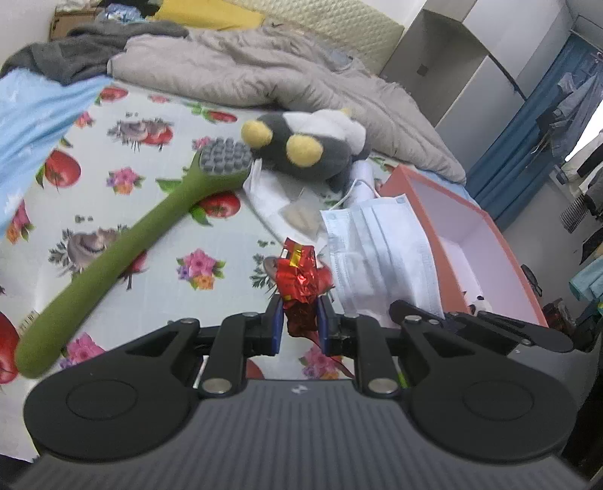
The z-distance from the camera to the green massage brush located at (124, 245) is 26.6 cm.
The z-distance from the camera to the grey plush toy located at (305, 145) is 42.3 cm.
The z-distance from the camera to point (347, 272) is 24.6 cm.
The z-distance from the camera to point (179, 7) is 110.1 cm.
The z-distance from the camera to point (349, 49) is 170.9 cm.
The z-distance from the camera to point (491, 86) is 159.5 cm.
